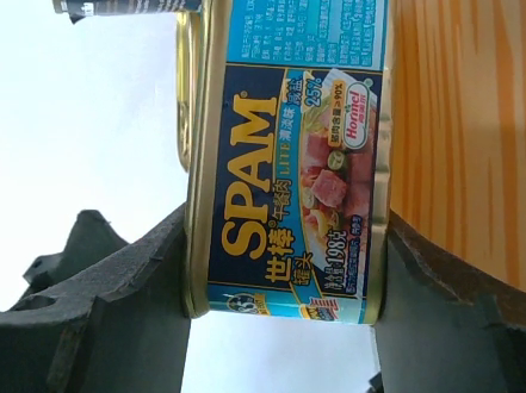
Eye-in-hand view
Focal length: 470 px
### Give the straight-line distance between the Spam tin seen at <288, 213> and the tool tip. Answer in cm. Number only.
4

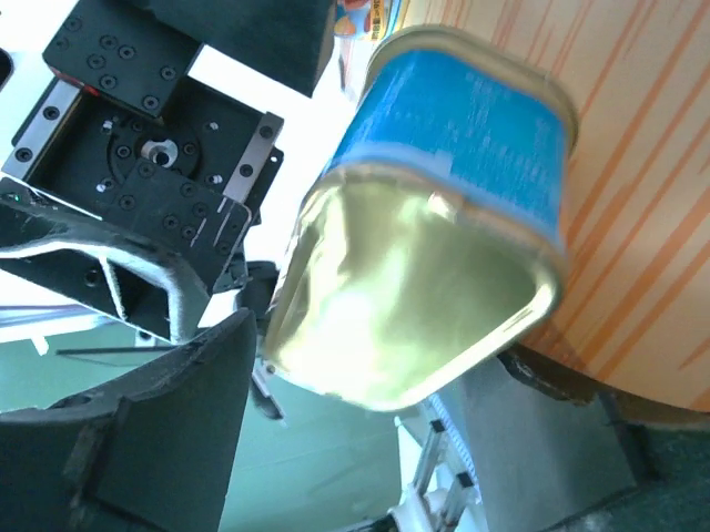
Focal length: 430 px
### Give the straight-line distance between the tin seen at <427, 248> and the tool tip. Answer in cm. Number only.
8

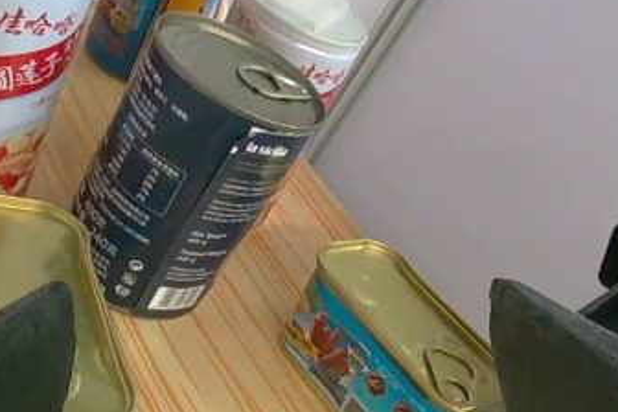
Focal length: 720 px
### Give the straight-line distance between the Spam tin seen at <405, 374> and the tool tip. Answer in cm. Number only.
14

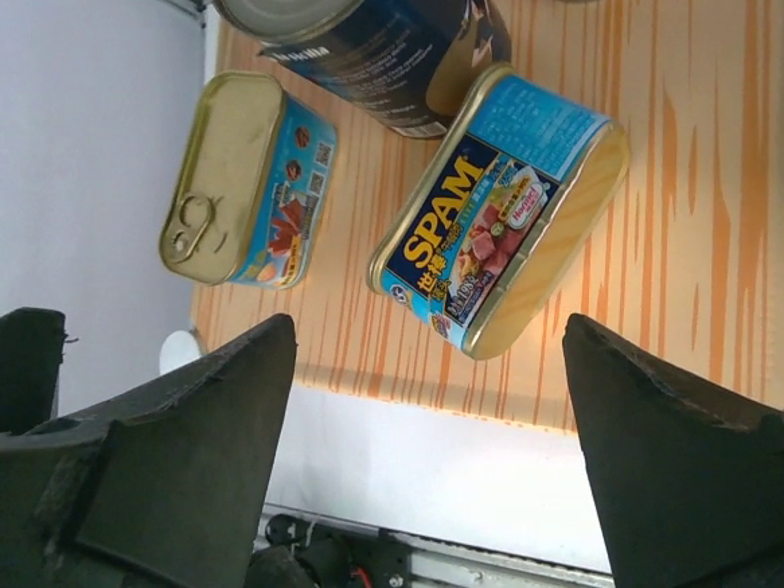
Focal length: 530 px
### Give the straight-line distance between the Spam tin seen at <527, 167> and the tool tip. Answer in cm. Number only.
6

